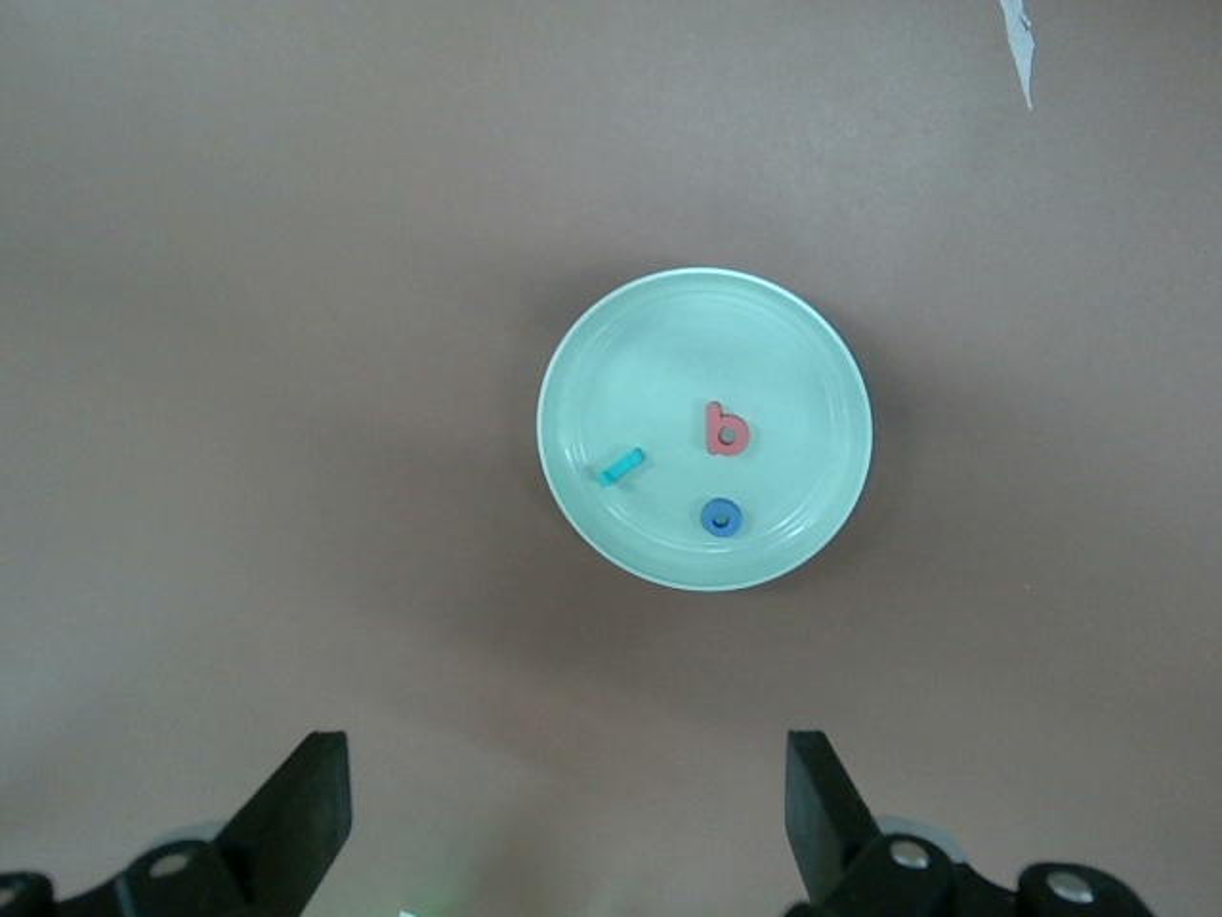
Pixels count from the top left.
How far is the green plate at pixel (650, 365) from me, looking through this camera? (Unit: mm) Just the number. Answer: 451
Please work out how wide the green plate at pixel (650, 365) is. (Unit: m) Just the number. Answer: 0.197
